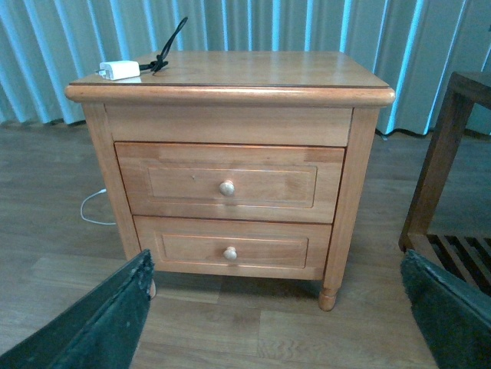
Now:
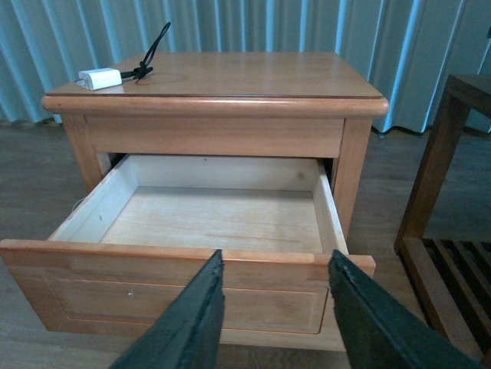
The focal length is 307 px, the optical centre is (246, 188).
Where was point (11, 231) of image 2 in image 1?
[23, 225]
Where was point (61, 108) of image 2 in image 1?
[83, 96]
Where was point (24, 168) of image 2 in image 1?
[33, 167]
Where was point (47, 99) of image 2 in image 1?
[70, 88]
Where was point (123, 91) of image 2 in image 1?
[141, 81]
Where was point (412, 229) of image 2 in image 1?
[416, 225]
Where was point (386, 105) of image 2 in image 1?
[392, 95]
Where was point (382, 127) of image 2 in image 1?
[385, 129]
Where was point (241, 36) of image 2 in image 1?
[247, 40]
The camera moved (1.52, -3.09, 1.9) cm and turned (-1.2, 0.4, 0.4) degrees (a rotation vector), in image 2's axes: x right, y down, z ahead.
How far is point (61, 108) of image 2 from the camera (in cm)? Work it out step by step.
In image 1: (83, 96)
Lens distortion: small
Corrected for the turn = (83, 96) rotated by (1.2, -0.4, -0.4) degrees = (78, 90)
Disparity in y = 90 - 108 = -18 px
Pixels from centre = 90 - 188 = -98 px
Depth = (focal length × move down - pixels from centre × move ahead) / disparity = (307 × (-3.09) - (-98) × 1.9) / (-18) = (-948.63 - (-186.2)) / (-18) = -762.43 / (-18) = 42.4 cm
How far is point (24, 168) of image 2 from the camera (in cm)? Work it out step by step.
In image 1: (33, 167)
Lens distortion: small
Corrected for the turn = (33, 167) rotated by (1.2, -0.4, -0.4) degrees = (29, 162)
Disparity in y = 162 - 168 = -6 px, too small to triangulate
Depth ≈ 132.9 cm
